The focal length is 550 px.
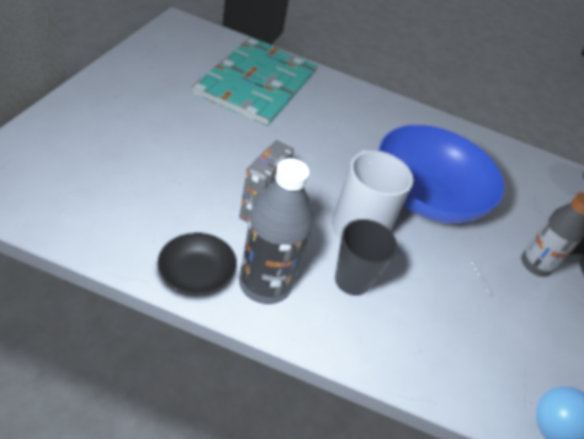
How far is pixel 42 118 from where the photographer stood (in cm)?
79.7

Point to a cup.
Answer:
(367, 247)

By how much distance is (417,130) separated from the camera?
859 millimetres

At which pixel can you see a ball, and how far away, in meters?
(568,419), 0.547 meters

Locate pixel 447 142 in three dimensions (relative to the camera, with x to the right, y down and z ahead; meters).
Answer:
(0.254, -0.126, 0.867)

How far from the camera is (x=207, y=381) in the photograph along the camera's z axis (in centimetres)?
149.8

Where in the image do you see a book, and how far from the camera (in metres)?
[255, 80], 0.934 metres

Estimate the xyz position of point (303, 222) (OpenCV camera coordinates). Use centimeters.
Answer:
(1.3, 0.3, 56.1)

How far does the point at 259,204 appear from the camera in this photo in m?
0.562

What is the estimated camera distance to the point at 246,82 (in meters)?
0.926

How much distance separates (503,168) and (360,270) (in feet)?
1.415

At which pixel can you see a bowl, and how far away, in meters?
(197, 263), 0.669 meters

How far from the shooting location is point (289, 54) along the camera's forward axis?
101.1 cm

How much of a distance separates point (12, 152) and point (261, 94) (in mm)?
376

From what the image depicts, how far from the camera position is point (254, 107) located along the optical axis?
2.897 ft

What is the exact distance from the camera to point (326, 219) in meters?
0.761

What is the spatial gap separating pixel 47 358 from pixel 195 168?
0.950 m
